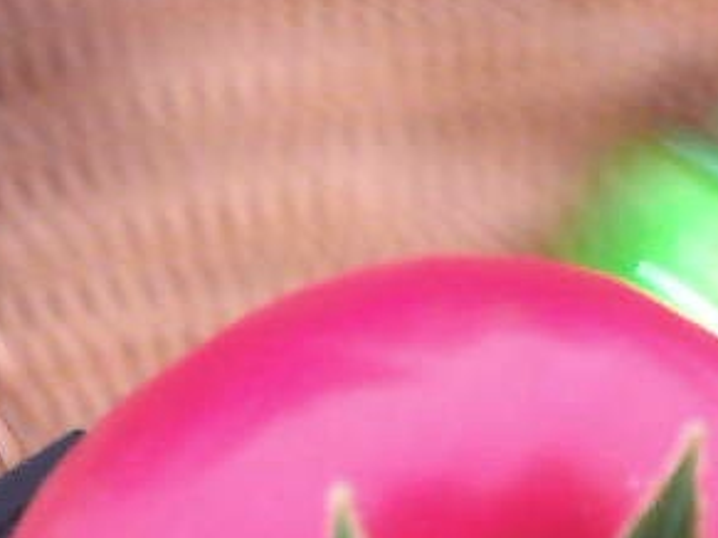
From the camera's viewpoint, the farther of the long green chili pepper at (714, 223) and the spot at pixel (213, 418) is the long green chili pepper at (714, 223).
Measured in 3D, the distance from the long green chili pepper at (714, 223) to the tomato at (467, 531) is 11.6 centimeters.
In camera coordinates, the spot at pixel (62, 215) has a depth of 19.7 centimeters.
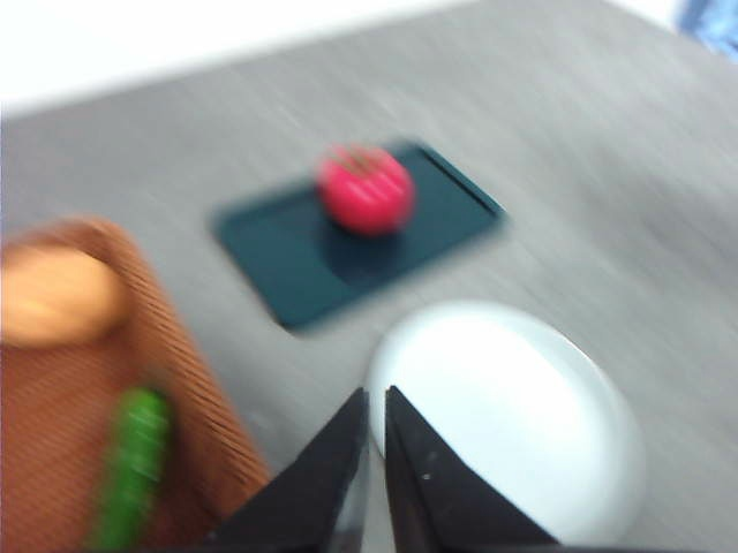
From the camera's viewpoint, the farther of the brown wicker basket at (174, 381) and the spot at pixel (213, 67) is the spot at pixel (213, 67).
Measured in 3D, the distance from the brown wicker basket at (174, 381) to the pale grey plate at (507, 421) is 24.0 centimeters.
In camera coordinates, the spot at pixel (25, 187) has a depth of 52.8 centimeters.
